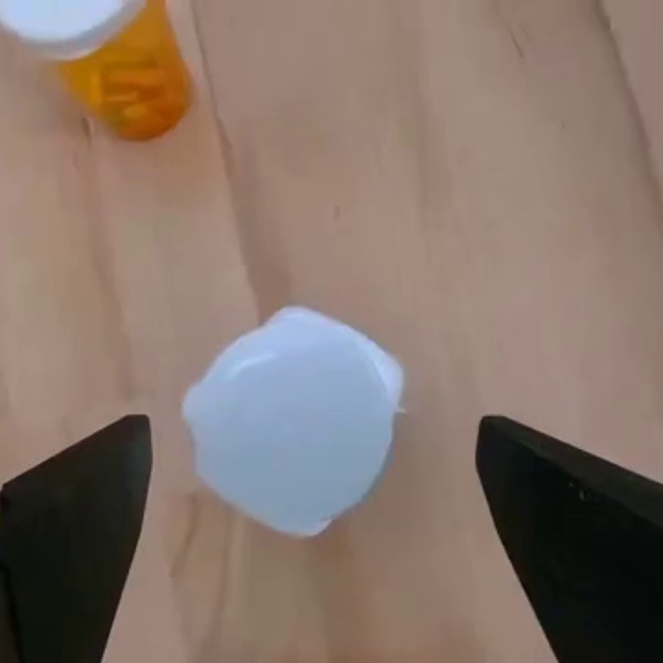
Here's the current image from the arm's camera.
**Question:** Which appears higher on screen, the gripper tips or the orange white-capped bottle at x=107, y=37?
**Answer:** The orange white-capped bottle at x=107, y=37.

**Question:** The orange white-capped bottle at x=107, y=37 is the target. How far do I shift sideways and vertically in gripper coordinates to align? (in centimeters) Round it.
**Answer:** 5 cm left, 7 cm up.

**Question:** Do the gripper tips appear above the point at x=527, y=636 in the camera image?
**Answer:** Yes.

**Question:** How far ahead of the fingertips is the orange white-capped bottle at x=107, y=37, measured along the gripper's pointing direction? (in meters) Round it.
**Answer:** About 0.08 m.

